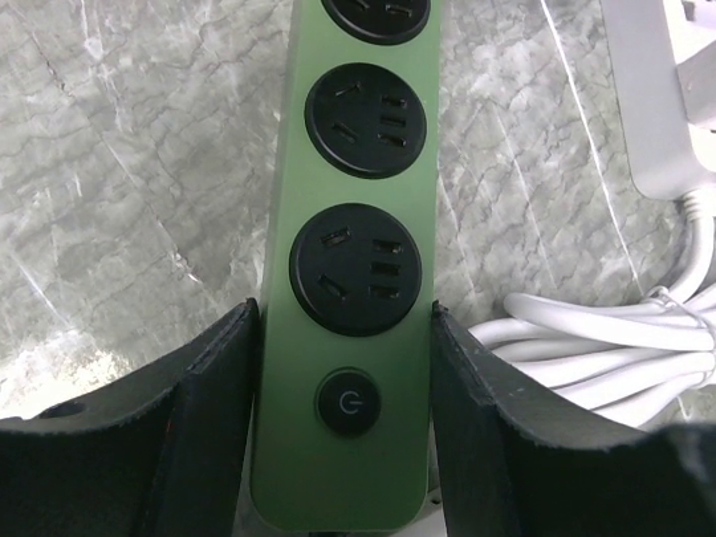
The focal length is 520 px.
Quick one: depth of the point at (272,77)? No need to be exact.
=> Looks like 178 mm.
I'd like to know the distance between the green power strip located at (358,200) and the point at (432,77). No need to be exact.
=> Somewhere around 48 mm.
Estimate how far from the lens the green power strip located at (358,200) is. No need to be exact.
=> 140 mm or so.
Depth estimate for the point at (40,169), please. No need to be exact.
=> Close to 151 mm.
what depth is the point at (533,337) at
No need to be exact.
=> That's 167 mm.
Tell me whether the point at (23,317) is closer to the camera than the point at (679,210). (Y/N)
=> Y
